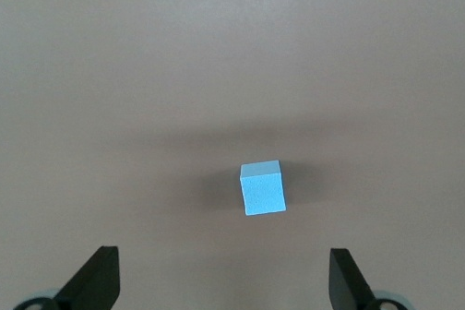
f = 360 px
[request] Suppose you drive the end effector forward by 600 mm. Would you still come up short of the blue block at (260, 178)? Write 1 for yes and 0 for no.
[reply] 0
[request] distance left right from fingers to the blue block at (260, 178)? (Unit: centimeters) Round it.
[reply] 3 cm to the right.
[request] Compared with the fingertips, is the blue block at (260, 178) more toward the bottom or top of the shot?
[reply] Top.
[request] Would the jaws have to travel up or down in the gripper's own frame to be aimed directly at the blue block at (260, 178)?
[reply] Down.
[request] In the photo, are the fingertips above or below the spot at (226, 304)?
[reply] Above.
